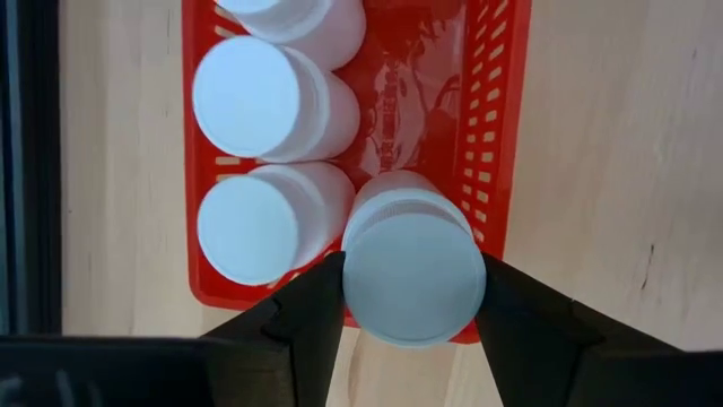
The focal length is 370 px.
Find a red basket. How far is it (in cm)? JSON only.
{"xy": [433, 74], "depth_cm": 16.4}
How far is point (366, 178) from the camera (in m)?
0.175
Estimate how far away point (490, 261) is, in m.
0.097
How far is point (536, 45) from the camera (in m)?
0.156
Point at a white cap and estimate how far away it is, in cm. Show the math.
Pixel: (415, 275)
Edge pixels: (343, 278), (485, 278)
Size in the image = 485 - 343 = 142 px
Real size ≈ 3.4 cm
Depth = focal length · real size / size in the image = 370 · 3.4 / 142 = 8.9 cm
